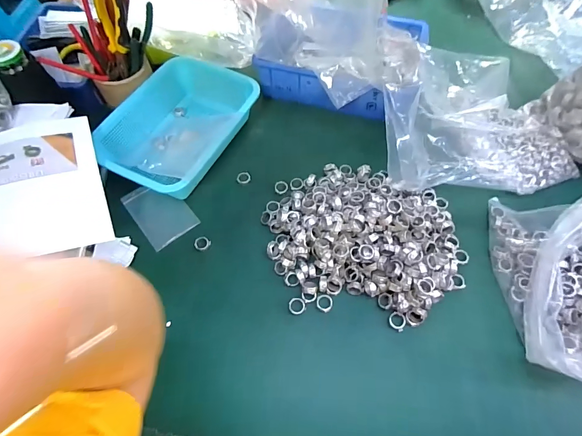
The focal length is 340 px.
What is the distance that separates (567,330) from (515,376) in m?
0.099

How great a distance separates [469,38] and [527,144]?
33.3 centimetres

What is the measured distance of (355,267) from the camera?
0.482 metres

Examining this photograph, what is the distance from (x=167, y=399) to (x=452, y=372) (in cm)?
36.3

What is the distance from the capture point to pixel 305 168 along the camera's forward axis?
0.585m

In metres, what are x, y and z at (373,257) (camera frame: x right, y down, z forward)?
(0.113, 0.054, 0.464)

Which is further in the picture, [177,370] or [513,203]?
[513,203]

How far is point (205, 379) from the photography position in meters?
0.441

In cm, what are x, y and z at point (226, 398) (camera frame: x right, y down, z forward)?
(-8.3, 23.1, 43.0)

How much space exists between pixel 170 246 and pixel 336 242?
259 mm

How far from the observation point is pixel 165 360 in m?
0.449

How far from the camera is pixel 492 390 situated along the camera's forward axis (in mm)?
411

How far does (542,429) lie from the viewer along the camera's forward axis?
390mm

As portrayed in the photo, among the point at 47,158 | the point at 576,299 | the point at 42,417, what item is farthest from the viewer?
the point at 47,158

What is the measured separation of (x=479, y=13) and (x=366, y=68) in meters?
0.434

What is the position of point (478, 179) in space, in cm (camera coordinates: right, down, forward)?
(28.9, -5.9, 52.0)

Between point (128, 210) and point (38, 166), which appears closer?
point (38, 166)

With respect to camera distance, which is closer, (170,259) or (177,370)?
(177,370)

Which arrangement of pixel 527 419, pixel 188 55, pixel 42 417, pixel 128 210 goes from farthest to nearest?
pixel 188 55
pixel 128 210
pixel 527 419
pixel 42 417

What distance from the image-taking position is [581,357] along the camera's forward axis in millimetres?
409

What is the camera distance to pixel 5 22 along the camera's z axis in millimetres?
1632

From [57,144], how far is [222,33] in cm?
36.5

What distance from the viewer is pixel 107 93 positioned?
603mm
